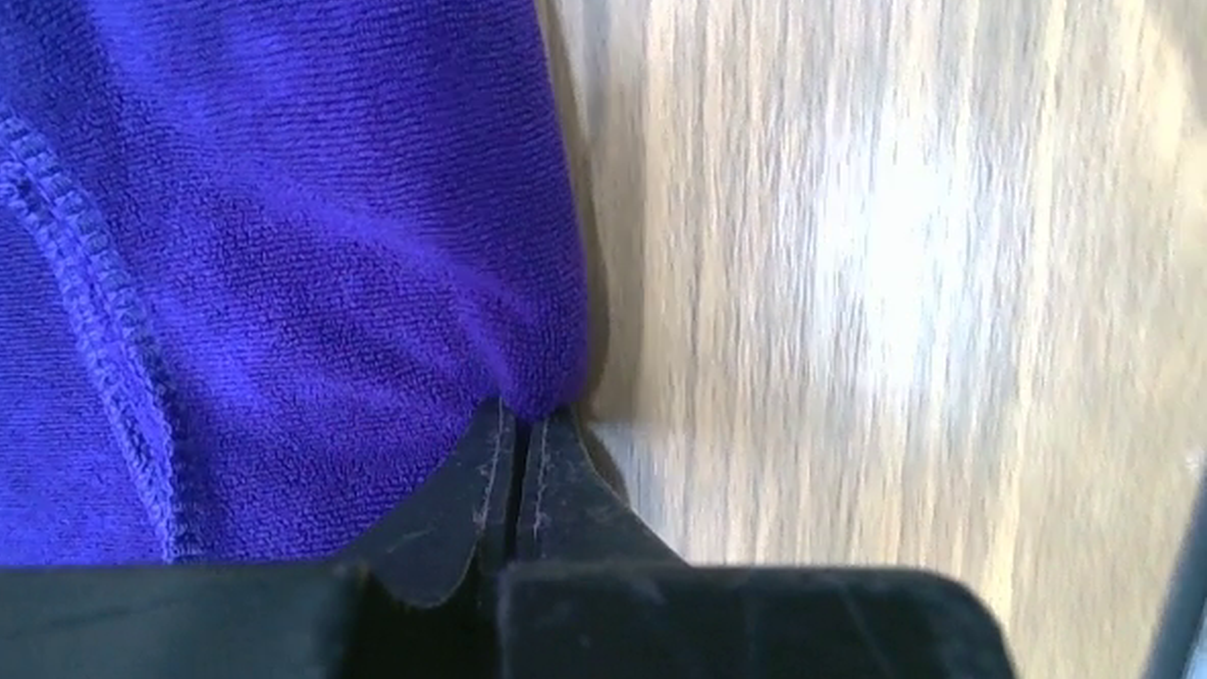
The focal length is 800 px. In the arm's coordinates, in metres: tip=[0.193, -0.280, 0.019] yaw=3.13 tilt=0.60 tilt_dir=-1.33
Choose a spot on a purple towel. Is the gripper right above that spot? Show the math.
Purple towel: pixel (239, 227)
Where the gripper would land: (538, 400)
Error right in the picture ≈ -0.051 m
Error up in the picture ≈ 0.035 m
Picture right, in the arm's axes = (cos(yaw), sin(yaw)) = (cos(3.13), sin(3.13)) = (-1.000, 0.012)
Picture up, in the arm's axes = (-sin(yaw), cos(yaw)) = (-0.012, -1.000)
Move = error right × picture right + error up × picture up = -0.051 × (-1.000, 0.012) + 0.035 × (-0.012, -1.000) = (0.051, -0.036) m
New position = tip + move = (0.193, -0.280) + (0.051, -0.036) = (0.244, -0.316) m
Distance to move = √(0.051² + (-0.036)²) = 0.062 m
Lined up (within 0.02 m)? 0.062 ≥ 0.02, so no
